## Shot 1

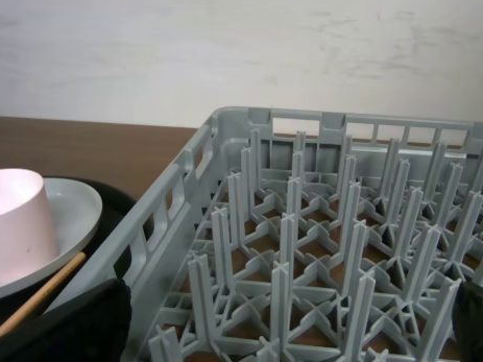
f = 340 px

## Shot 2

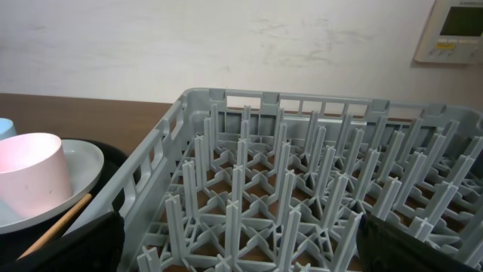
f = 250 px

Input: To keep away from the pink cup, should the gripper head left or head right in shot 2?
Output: right
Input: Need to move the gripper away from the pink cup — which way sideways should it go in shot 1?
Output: right
